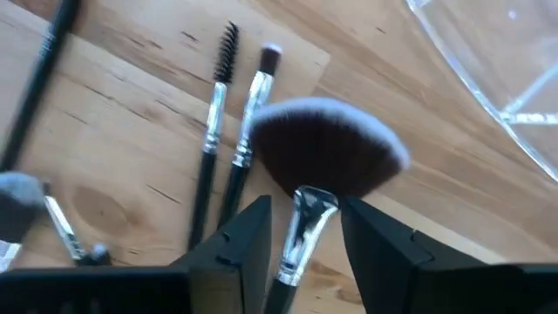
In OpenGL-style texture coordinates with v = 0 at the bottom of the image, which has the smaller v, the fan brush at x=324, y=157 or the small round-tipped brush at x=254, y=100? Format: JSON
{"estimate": "the fan brush"}
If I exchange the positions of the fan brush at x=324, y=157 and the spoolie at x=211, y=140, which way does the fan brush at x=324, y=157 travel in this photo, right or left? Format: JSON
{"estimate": "left"}
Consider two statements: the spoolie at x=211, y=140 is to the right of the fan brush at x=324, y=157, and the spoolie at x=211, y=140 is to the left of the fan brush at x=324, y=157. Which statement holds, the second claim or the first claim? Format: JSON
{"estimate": "the second claim"}
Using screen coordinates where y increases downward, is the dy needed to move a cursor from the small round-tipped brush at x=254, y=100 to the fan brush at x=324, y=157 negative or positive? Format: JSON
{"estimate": "positive"}
